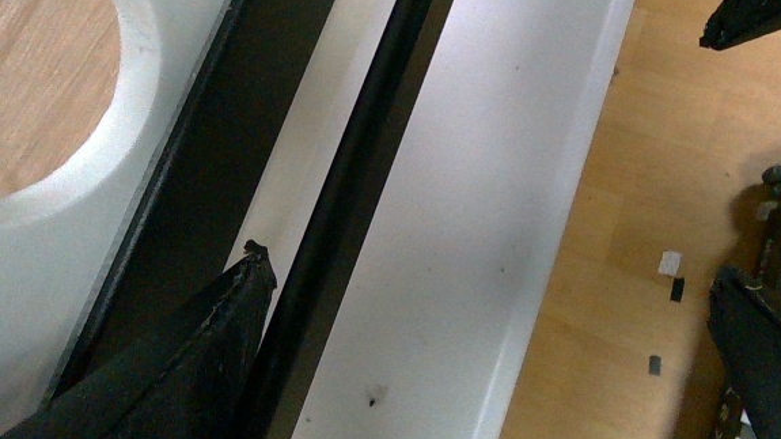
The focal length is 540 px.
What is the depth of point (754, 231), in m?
0.867
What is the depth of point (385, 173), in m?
0.104
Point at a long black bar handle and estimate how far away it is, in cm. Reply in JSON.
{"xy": [380, 109], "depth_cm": 10.0}
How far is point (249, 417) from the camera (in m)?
0.087
